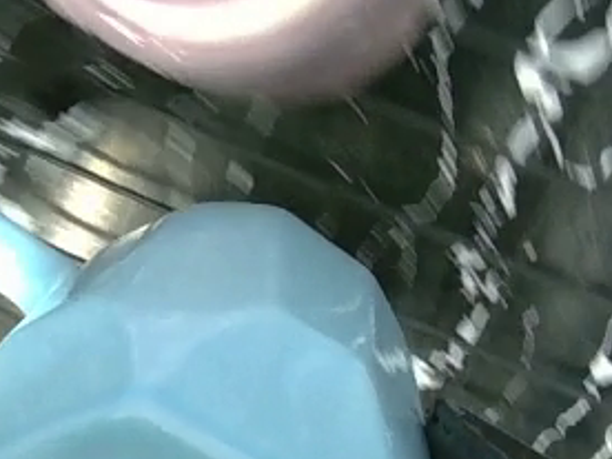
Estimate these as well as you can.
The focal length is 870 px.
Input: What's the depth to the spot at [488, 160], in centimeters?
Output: About 27.5 cm
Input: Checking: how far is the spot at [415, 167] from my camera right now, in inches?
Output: About 10.9 in
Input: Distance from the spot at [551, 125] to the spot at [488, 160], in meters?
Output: About 0.020 m
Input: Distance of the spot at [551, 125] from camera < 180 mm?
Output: No
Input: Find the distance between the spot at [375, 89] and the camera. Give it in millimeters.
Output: About 276 mm
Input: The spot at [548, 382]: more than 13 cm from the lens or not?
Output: Yes
